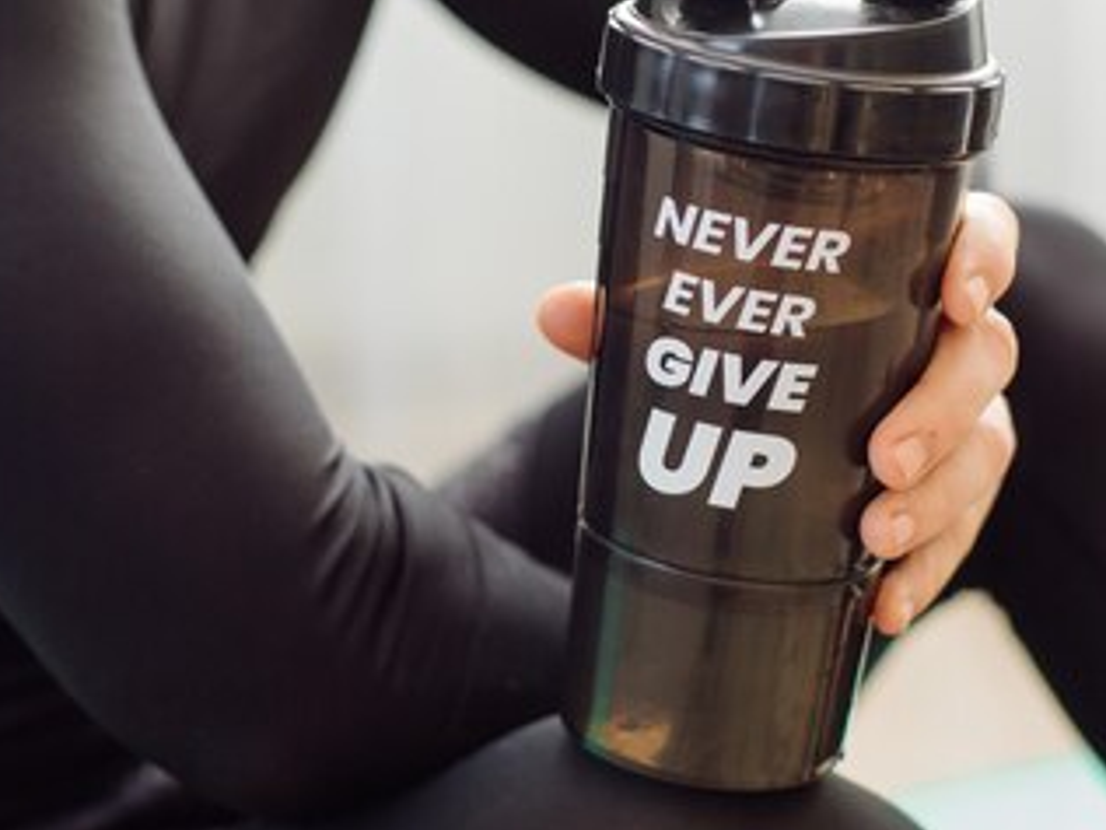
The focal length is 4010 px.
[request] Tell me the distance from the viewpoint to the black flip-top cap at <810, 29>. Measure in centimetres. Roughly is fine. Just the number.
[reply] 98
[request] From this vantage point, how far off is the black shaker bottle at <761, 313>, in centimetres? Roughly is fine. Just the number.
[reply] 100
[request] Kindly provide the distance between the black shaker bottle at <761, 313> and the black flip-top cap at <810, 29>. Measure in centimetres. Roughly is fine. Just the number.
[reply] 7
